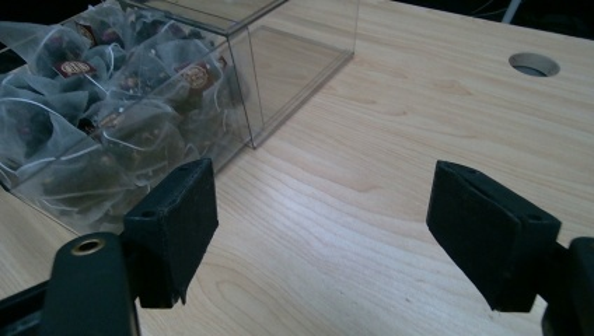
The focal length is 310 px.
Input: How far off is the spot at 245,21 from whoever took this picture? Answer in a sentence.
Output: Its depth is about 8.0 inches.
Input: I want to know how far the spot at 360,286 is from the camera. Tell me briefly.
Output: Roughly 7.7 inches from the viewpoint.
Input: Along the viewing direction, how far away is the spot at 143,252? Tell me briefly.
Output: 2.6 inches or so.
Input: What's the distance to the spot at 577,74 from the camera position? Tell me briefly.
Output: 12.8 inches from the camera.
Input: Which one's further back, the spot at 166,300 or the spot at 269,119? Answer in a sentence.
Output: The spot at 269,119 is farther.
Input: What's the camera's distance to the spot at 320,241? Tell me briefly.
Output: Roughly 8.6 inches.
